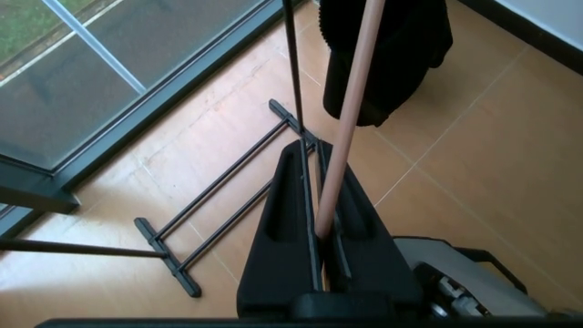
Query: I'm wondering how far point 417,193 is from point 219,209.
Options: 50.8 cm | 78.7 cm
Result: 78.7 cm
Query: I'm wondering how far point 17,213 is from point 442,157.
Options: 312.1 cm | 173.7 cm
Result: 173.7 cm
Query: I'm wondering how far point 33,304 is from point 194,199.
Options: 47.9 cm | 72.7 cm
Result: 72.7 cm
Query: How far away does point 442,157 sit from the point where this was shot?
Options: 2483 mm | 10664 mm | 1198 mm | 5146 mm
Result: 1198 mm
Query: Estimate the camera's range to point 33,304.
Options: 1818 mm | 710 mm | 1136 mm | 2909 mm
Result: 1136 mm
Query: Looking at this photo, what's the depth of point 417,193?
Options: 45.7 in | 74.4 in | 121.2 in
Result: 45.7 in
